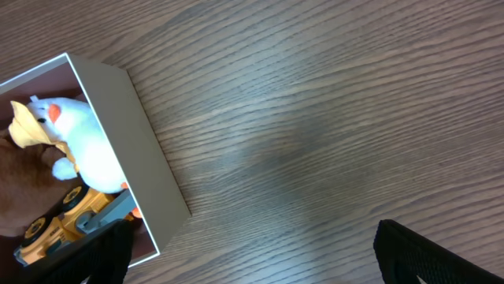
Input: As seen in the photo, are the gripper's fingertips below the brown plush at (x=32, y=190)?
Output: yes
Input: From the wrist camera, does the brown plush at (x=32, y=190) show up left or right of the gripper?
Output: left
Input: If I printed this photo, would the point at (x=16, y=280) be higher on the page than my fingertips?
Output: no
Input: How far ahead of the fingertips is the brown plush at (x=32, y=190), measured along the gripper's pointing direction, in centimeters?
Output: about 13.6cm
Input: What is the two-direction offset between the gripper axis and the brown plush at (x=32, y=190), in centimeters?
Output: 21.8cm left, 7.9cm down
